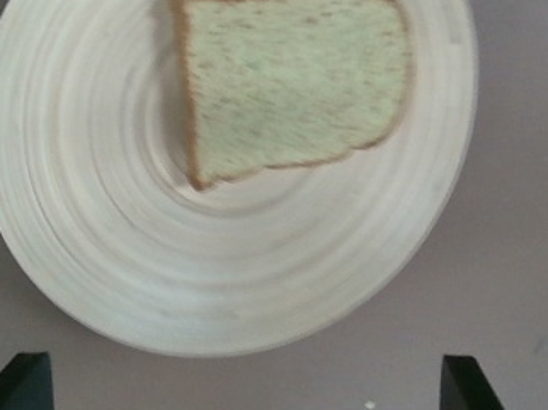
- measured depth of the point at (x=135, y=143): 39.2cm
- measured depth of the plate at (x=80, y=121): 36.6cm
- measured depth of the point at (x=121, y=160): 39.0cm
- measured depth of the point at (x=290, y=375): 52.5cm
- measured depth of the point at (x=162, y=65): 38.1cm
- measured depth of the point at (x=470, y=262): 55.5cm
